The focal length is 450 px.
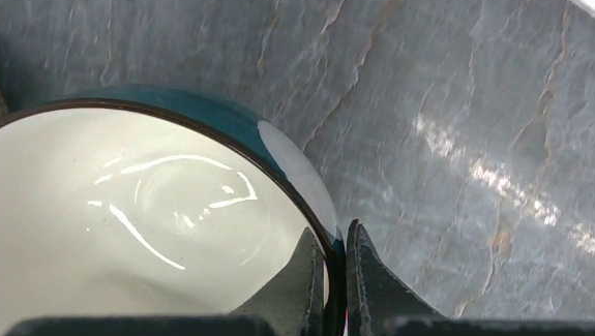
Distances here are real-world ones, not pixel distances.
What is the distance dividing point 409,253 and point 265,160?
0.402ft

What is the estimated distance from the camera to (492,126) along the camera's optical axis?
0.634 ft

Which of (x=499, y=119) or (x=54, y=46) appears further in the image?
(x=54, y=46)

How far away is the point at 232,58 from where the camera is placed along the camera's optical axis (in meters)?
0.210

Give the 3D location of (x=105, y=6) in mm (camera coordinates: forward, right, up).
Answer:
(217, -87, 74)

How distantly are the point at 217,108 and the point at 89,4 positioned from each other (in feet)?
0.429

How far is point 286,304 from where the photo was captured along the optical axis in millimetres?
82

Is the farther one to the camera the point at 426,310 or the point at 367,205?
the point at 367,205

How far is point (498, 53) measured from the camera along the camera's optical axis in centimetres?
18.8

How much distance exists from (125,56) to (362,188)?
127 millimetres

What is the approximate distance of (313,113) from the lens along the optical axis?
0.680 ft

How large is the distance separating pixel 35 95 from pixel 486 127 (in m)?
0.214

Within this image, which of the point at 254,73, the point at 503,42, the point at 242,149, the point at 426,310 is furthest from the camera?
the point at 254,73

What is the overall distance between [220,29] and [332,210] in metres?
0.116

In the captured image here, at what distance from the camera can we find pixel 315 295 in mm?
88

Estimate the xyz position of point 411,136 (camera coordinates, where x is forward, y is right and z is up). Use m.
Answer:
(0.201, 0.052, 0.014)

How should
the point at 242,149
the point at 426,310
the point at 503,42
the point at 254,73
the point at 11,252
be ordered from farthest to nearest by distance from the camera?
1. the point at 254,73
2. the point at 503,42
3. the point at 11,252
4. the point at 242,149
5. the point at 426,310

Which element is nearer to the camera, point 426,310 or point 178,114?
point 426,310

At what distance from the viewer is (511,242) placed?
20.0 centimetres

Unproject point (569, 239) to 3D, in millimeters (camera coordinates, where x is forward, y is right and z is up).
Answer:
(194, 127, -33)

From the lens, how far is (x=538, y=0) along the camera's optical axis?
7.14 inches

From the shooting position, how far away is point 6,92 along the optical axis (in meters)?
0.232
